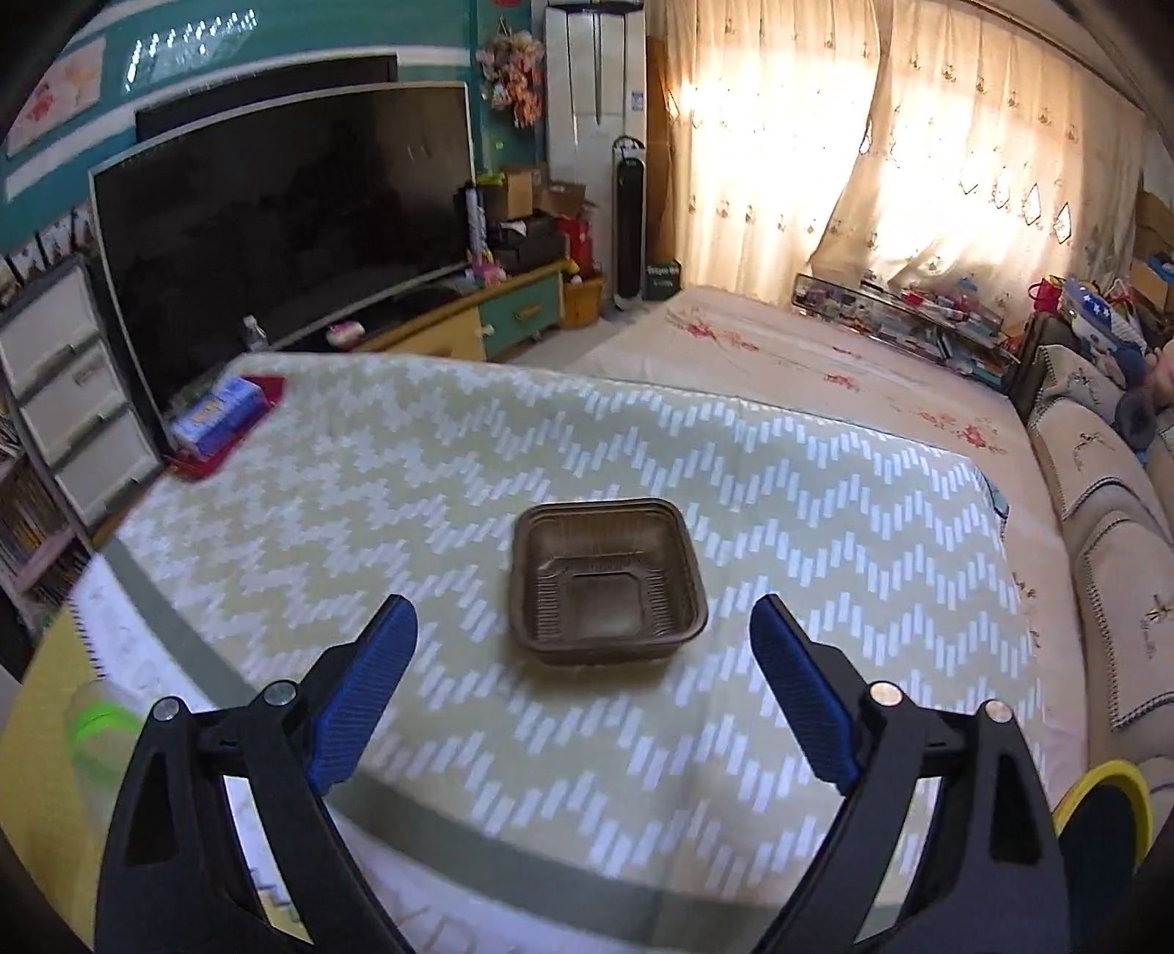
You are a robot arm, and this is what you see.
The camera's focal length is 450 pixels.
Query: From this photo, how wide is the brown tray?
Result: 71 mm
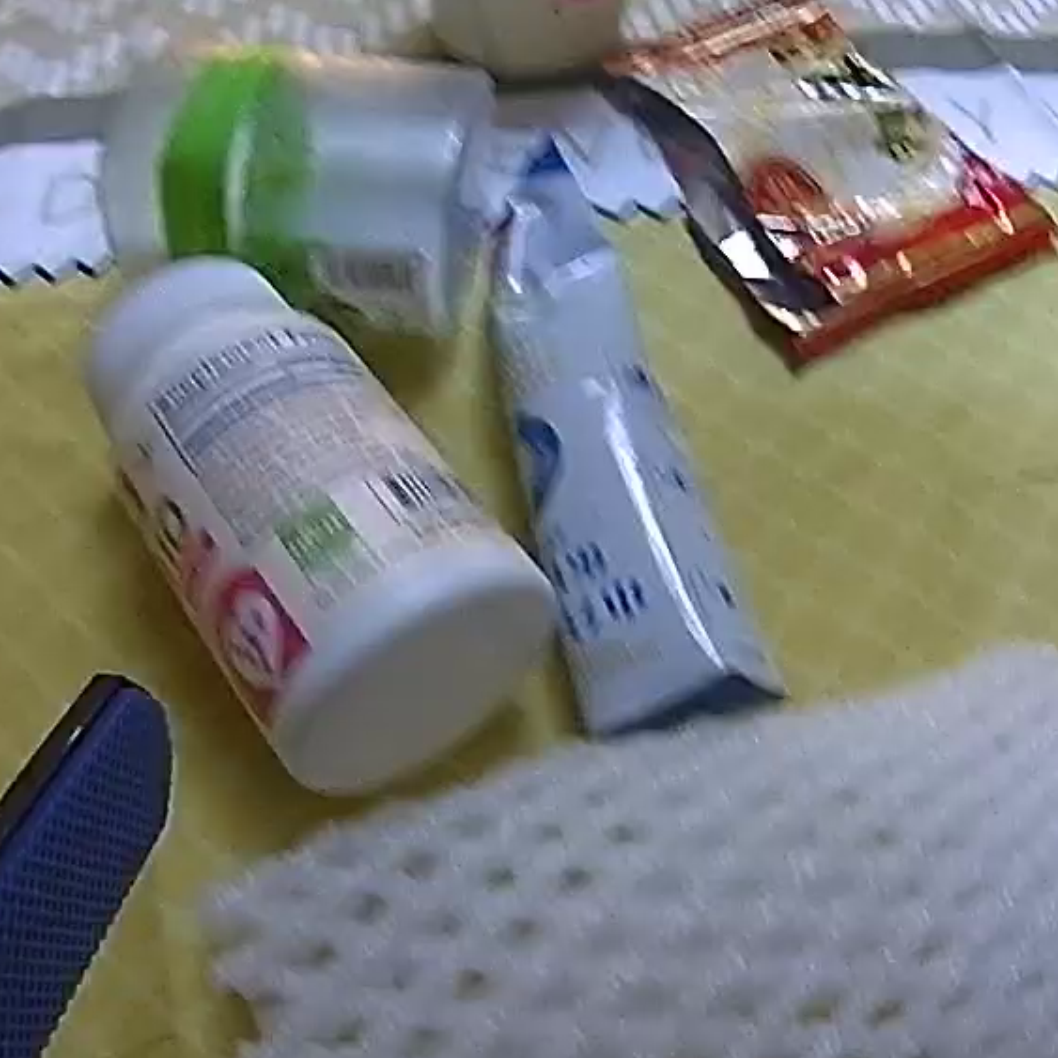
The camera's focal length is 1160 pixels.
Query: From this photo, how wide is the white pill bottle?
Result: 43 mm
